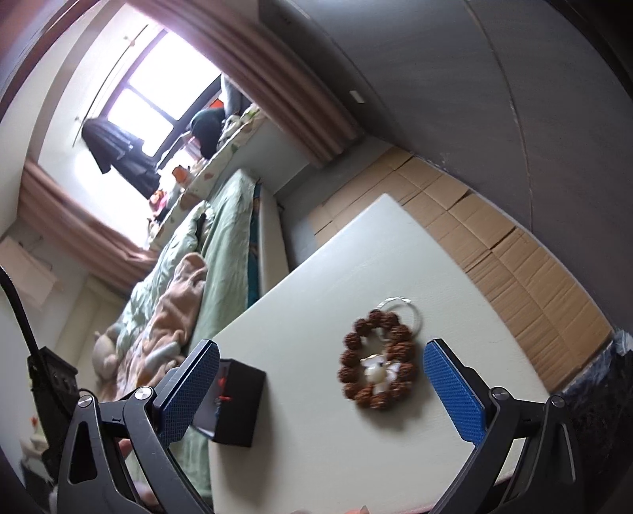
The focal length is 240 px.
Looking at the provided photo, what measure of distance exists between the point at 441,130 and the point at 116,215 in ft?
8.492

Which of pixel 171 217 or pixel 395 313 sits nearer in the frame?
pixel 395 313

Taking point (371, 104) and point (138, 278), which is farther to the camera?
point (138, 278)

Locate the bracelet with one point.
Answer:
(348, 367)

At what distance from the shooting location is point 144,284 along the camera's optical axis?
114.9 cm

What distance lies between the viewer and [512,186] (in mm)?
475

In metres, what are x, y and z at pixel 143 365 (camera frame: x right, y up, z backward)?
(-0.425, -0.224, -0.443)

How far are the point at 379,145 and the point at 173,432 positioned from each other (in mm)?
1610

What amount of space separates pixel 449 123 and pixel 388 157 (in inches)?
26.96

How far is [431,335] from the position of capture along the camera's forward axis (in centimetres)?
19.3

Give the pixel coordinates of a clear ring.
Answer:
[399,306]

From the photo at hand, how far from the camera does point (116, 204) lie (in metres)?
1.747

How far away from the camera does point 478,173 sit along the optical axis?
62.3 cm

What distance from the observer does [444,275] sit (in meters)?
0.211

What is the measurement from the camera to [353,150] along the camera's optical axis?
60.82 inches

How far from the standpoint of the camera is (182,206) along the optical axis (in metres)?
1.659

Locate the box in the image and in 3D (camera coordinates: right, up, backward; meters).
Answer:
[237, 407], at (-0.104, -0.170, -0.261)

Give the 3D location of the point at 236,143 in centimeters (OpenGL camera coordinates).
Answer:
(-58.5, 90.7, -147.1)

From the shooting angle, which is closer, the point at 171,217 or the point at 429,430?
the point at 429,430

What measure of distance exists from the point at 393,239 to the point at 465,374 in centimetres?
22.3
